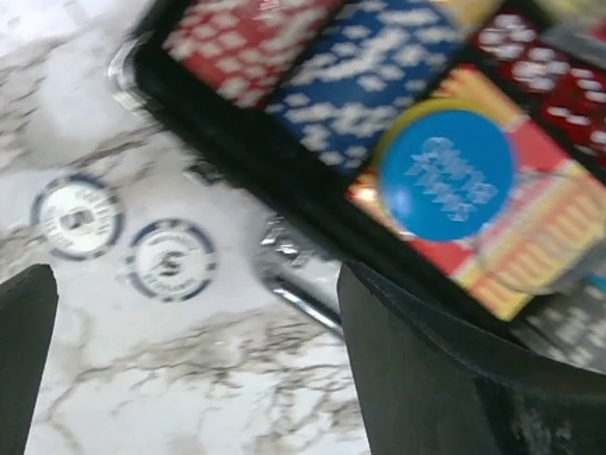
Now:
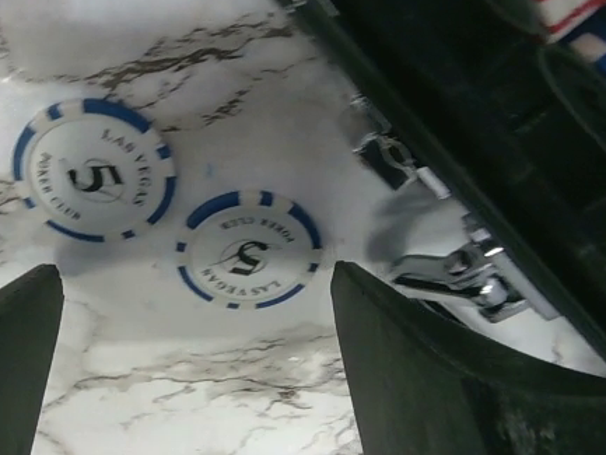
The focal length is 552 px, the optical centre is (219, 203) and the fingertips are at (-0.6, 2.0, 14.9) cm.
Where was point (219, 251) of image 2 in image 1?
[152, 260]
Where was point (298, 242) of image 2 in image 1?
[199, 250]
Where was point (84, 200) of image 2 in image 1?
[71, 235]
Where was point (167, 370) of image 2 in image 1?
[136, 359]
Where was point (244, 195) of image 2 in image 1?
[161, 222]
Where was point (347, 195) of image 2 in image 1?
[222, 217]
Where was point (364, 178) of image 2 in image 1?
[228, 205]
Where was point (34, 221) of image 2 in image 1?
[45, 251]
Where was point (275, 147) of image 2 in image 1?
[173, 192]
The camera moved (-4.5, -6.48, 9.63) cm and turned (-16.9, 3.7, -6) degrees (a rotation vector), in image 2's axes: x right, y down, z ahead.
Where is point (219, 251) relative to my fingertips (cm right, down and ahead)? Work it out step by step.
Same point in image 1: (152, 260)
Lens distortion: small
Without the rotation = (152, 260) rotated by (16.9, -3.7, 6) degrees = (117, 86)
Parallax in y = 86 - 251 = -165 px
Pixels from centre = 86 - 203 = -117 px
Depth = (focal length × move down - pixels from centre × move ahead) / parallax = (552 × (-6.48) - (-117) × 9.63) / (-165) = (-3576.96 - (-1126.71)) / (-165) = -2450.25 / (-165) = 14.8 cm
Right of the camera = (x - centre x) × depth / focal length = (219 - 219) × 14.8 / 552 = 0.0 cm
Down from the camera = (y - centre y) × depth / focal length = (251 - 203) × 14.8 / 552 = 1.3 cm
From the fingertips = (right, down, depth) - fingertips = (0.0, 1.3, 14.8) - (-0.6, 2.0, 14.9) = (0.6, -0.7, -0.1) cm
Between the fingers? yes
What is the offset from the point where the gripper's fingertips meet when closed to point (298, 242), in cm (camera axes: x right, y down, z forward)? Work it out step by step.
Same point in image 1: (199, 250)
Lens distortion: small
Without the rotation = (199, 250) rotated by (16.9, -3.7, 6) degrees = (166, 81)
Parallax in y = 81 - 242 = -161 px
Pixels from centre = 81 - 203 = -122 px
Depth = (focal length × move down - pixels from centre × move ahead) / parallax = (552 × (-6.48) - (-122) × 9.63) / (-161) = (-3576.96 - (-1174.86)) / (-161) = -2402.1 / (-161) = 14.9 cm
Right of the camera = (x - centre x) × depth / focal length = (298 - 219) × 14.9 / 552 = 2.1 cm
Down from the camera = (y - centre y) × depth / focal length = (242 - 203) × 14.9 / 552 = 1.1 cm
From the fingertips = (right, down, depth) - fingertips = (2.1, 1.1, 14.9) - (-0.6, 2.0, 14.9) = (2.7, -0.9, 0.0) cm
Between the fingers? maybe
